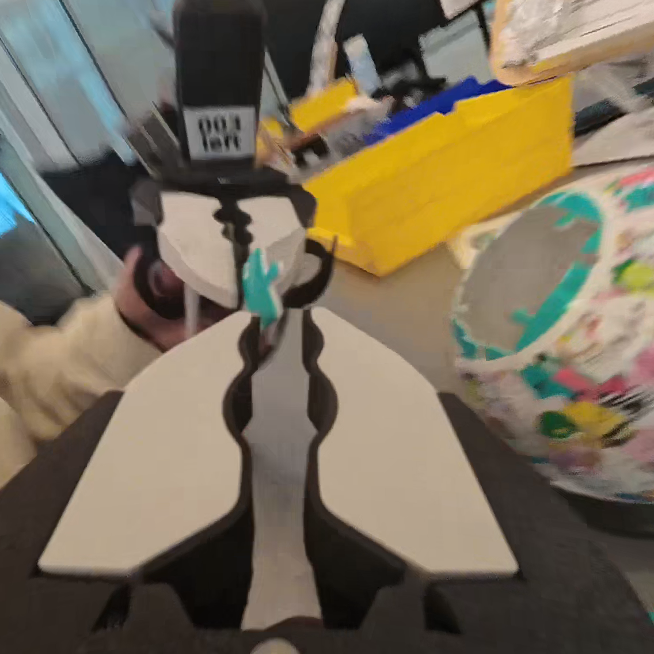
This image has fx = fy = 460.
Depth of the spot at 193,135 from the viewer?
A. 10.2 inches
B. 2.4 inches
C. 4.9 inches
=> A
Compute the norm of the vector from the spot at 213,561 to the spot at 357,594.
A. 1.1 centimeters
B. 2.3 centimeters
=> B
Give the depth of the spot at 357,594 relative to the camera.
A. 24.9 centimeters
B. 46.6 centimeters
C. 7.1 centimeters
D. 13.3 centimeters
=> C
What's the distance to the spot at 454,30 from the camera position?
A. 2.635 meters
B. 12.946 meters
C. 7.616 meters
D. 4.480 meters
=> D
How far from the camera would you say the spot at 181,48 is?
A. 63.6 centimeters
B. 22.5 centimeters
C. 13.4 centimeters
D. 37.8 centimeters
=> B
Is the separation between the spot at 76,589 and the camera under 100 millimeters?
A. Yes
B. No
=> A
